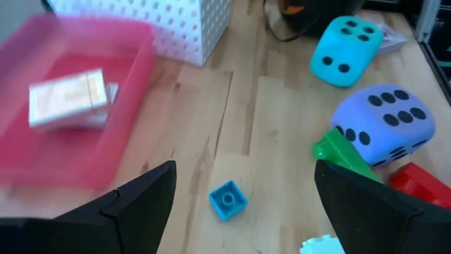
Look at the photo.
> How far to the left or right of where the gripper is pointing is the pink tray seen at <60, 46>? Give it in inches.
11.7 in left
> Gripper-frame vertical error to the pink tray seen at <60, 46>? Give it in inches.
2.2 in up
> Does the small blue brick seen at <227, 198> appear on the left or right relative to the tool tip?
Left
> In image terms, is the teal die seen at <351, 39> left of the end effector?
No
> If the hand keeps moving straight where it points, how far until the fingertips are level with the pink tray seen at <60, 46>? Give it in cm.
Roughly 31.3 cm
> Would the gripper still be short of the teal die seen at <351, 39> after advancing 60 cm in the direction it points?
No
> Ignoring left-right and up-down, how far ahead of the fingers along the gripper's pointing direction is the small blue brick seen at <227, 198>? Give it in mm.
Roughly 116 mm
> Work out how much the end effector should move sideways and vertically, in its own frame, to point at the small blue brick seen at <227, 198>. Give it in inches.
0.4 in left / 4.1 in down
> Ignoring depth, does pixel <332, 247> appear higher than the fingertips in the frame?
No
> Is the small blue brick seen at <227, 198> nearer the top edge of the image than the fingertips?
No
